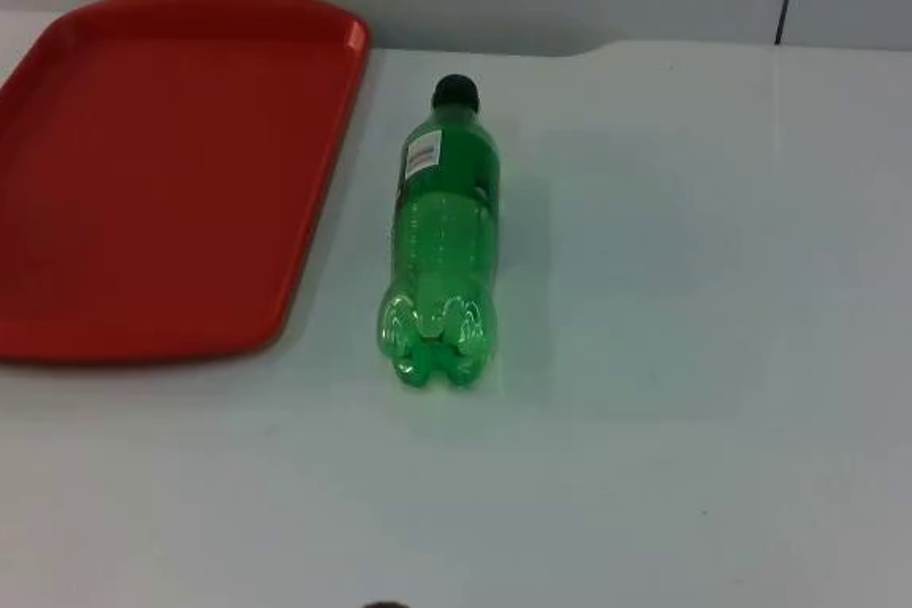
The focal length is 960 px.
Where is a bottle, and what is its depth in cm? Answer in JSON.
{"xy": [437, 317], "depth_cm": 48.0}
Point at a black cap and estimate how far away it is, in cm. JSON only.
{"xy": [455, 91], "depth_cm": 61.4}
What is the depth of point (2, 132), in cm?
67.3
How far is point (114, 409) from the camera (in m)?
0.516
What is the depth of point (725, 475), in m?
0.465
